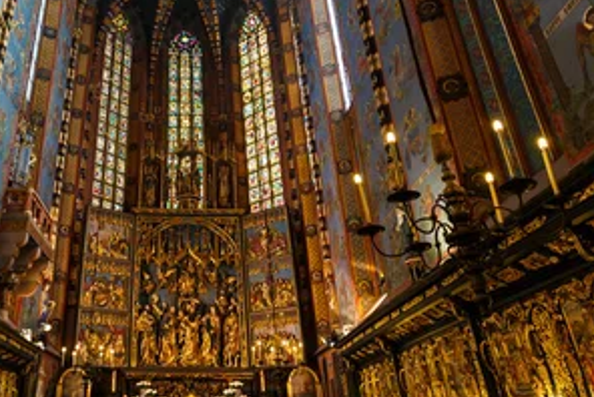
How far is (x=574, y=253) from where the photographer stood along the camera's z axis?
22.7 feet

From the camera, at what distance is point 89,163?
2352 cm

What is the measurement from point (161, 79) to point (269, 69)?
594 cm

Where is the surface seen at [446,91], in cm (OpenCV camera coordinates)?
(258, -197, 1060)

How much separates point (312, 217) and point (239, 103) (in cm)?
898

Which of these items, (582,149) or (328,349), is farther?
(328,349)

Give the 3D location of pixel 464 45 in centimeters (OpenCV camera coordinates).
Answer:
(302, -291, 1101)

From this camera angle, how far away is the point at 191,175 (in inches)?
1013

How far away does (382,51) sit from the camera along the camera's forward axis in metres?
13.5

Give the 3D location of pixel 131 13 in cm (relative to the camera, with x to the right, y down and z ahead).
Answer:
(-924, -1038, 2922)

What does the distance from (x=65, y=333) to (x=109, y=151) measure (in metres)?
9.14

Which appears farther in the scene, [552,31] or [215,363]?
[215,363]

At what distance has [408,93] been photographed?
12.2m

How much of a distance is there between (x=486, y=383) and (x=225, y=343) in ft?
47.7

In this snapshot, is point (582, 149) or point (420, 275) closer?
point (582, 149)

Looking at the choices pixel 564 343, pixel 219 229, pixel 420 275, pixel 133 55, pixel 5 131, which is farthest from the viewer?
pixel 133 55

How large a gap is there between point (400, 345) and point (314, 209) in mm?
10446

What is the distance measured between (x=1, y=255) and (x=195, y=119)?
1622 centimetres

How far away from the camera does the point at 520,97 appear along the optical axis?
9.57 m

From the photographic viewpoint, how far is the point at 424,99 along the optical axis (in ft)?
37.1

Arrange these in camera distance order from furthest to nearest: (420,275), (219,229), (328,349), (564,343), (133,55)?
(133,55), (219,229), (328,349), (420,275), (564,343)

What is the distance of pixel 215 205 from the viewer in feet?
84.7

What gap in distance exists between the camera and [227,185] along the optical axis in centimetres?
2652
